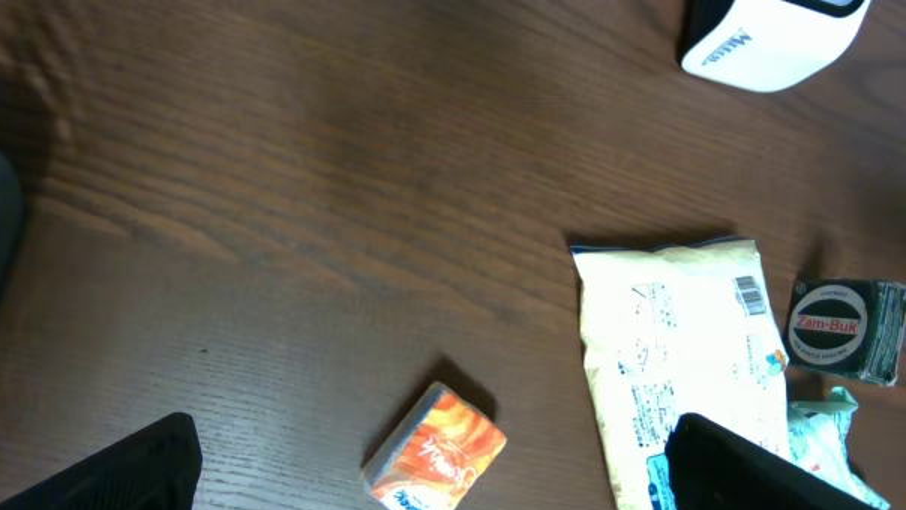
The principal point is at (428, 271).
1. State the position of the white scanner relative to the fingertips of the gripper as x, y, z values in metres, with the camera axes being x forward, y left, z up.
0.205, -0.207, 0.176
